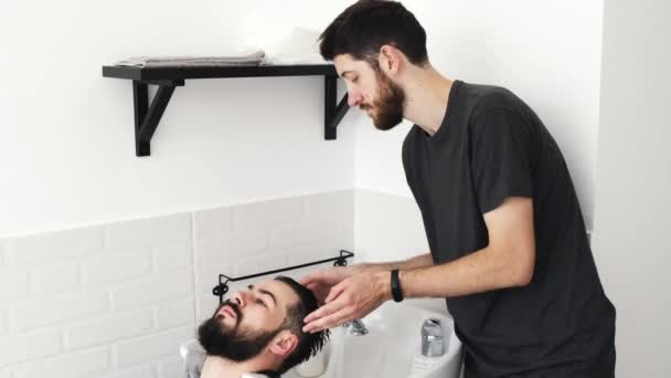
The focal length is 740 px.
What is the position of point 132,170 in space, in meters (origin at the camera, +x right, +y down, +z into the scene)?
(-0.54, -0.05, 1.99)

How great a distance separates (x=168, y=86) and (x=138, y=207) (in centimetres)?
38

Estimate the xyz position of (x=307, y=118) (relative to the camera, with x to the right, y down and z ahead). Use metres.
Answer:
(-0.09, -0.22, 2.35)

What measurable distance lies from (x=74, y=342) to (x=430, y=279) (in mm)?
975

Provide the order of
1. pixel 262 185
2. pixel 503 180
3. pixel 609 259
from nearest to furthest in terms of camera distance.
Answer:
pixel 503 180, pixel 609 259, pixel 262 185

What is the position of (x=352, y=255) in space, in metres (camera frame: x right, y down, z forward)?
(0.06, 0.22, 2.46)

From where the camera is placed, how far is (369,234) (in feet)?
8.04

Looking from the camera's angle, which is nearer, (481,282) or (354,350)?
(481,282)

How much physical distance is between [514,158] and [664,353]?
922 mm

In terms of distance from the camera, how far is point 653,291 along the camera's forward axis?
200cm

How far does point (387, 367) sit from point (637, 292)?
0.70m

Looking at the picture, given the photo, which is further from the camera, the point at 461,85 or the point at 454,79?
the point at 454,79

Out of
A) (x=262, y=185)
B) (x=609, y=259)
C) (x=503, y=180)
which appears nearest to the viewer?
(x=503, y=180)

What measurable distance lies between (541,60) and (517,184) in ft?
1.74

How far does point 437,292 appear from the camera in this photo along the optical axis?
155 centimetres

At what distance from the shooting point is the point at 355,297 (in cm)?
154

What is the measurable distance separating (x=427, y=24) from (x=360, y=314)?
990 millimetres

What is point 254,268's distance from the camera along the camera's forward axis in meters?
2.25

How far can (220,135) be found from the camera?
7.03ft

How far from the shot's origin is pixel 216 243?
2.15 metres

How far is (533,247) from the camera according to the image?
1498 millimetres

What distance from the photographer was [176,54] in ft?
6.68

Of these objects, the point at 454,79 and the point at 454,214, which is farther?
the point at 454,79
